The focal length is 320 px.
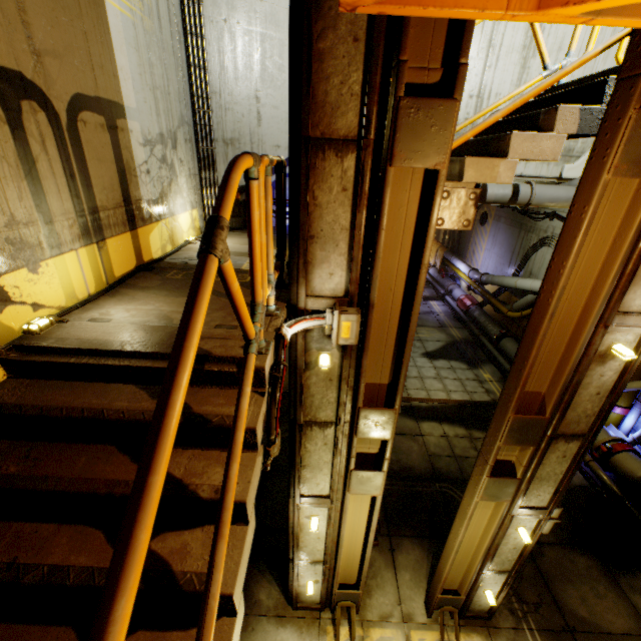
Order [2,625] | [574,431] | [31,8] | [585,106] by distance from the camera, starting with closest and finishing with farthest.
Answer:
[2,625], [31,8], [585,106], [574,431]

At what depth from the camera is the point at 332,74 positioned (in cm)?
240

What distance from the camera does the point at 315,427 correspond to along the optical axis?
3949 mm

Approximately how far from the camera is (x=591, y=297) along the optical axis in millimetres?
3150

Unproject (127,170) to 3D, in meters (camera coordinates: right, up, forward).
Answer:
(-2.26, 1.76, 3.76)

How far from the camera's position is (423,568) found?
6539mm

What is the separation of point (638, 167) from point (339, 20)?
257 centimetres

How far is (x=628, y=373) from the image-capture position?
3.43 m

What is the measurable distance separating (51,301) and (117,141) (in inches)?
77.9

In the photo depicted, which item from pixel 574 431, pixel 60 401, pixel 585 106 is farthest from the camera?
pixel 574 431

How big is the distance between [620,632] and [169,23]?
12435mm

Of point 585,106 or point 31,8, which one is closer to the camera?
point 31,8

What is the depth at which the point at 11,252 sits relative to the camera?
95.1 inches

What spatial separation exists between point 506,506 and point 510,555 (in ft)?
4.51

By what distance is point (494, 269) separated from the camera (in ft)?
57.0

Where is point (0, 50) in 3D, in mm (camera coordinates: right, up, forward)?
(-2256, 1903, 2260)

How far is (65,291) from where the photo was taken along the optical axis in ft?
9.66

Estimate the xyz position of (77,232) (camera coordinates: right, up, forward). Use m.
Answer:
(-2.31, 0.83, 3.05)

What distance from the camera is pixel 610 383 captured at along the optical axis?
11.7 feet

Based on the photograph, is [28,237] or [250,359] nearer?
[250,359]

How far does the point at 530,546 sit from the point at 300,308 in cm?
513

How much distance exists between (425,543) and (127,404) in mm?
7345

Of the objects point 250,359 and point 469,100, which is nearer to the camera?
point 250,359
